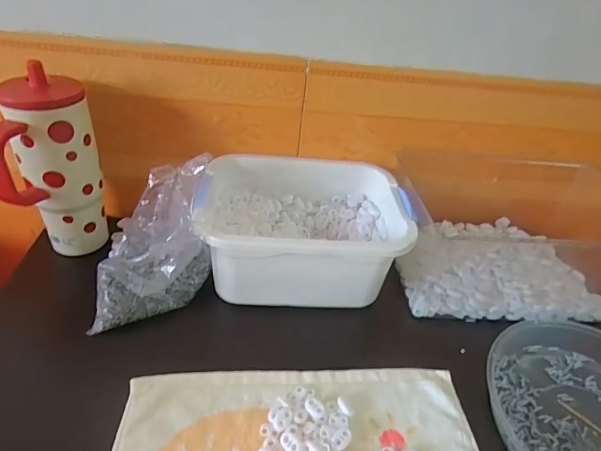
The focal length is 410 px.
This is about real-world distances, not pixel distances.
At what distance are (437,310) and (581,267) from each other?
25.9 cm

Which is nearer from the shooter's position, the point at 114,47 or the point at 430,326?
the point at 114,47

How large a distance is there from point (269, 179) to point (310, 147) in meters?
0.074

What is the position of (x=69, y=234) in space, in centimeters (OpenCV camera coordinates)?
(-29.7, 1.2, 52.2)

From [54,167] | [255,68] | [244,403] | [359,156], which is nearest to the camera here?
[244,403]

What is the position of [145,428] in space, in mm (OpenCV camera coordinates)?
(-143, 187, 372)

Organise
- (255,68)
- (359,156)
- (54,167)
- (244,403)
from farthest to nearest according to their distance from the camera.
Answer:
(359,156) → (255,68) → (54,167) → (244,403)

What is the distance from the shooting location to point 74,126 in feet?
1.498

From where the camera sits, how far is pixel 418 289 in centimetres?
54.5

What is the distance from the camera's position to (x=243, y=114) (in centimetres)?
54.4

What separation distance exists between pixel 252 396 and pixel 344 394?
9.4 centimetres

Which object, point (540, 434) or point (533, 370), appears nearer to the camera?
point (540, 434)

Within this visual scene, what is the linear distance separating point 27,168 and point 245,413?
363mm

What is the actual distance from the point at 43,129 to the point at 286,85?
28.3 cm

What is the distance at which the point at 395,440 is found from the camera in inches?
15.25

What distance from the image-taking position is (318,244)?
437 millimetres

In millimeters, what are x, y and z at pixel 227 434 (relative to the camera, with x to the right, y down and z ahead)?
(-67, 193, 376)

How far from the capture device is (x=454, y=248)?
610 mm

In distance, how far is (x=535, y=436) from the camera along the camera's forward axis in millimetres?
407

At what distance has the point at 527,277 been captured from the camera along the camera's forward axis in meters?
0.562

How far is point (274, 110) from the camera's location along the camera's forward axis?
54.1 cm

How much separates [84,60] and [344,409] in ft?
1.635

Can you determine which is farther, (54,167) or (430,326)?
(430,326)
